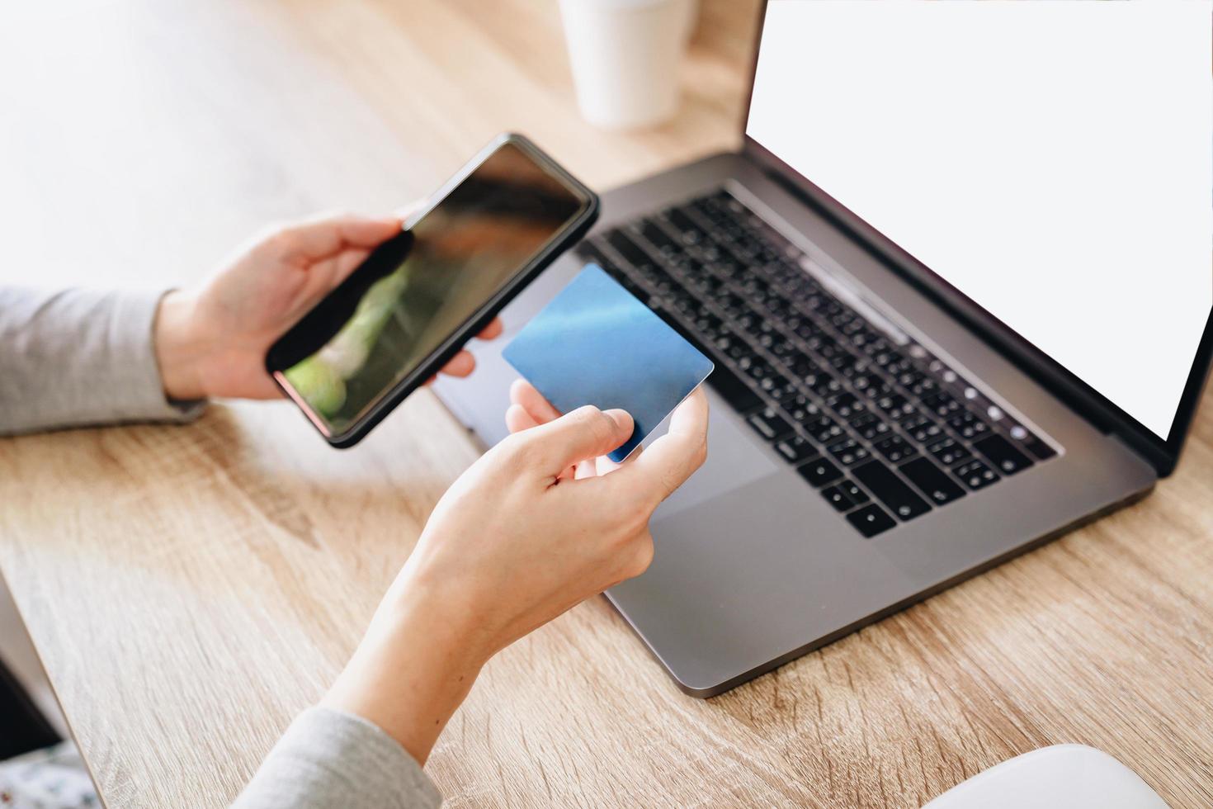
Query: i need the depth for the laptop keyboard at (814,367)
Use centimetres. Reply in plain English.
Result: The distance from the camera to the laptop keyboard at (814,367) comes out to 67.3 cm.
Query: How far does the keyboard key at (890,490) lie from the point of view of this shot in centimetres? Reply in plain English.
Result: Relative to the camera, the keyboard key at (890,490) sits at a depth of 61.5 cm.
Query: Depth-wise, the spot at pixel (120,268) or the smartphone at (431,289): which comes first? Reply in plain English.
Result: Between the spot at pixel (120,268) and the smartphone at (431,289), the one more in the foreground is the smartphone at (431,289).
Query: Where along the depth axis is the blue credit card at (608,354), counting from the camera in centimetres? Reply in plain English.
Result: The estimated depth of the blue credit card at (608,354) from the camera is 60.0 cm.
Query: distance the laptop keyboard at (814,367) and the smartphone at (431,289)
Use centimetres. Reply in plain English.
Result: The real-world distance between the laptop keyboard at (814,367) and the smartphone at (431,289) is approximately 18.4 cm.
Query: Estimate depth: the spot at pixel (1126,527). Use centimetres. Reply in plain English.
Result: Seen from the camera, the spot at pixel (1126,527) lies at a depth of 62.0 cm.
